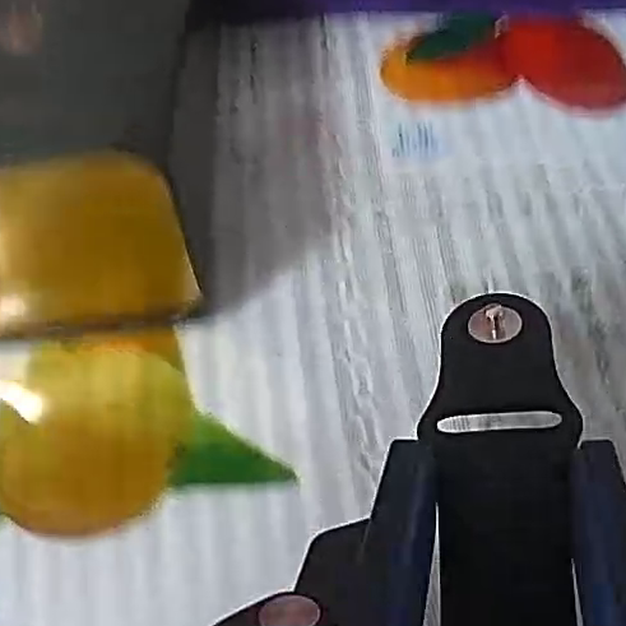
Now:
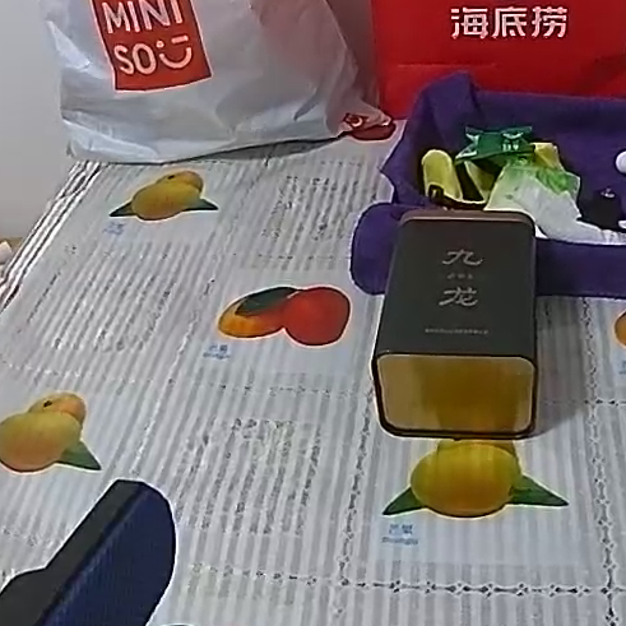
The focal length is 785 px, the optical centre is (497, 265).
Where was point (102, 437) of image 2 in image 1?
out of view
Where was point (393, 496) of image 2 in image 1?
out of view
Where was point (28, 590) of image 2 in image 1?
on the gripper
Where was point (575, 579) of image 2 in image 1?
out of view
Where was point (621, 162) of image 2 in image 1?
out of view
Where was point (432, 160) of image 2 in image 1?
out of view
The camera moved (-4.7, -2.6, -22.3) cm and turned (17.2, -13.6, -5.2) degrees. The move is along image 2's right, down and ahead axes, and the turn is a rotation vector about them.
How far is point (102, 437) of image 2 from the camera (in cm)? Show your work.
In image 1: out of view, so can't triangulate
Depth ≈ 39.0 cm
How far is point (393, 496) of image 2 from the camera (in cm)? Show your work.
In image 1: out of view, so can't triangulate
Depth ≈ 37.2 cm
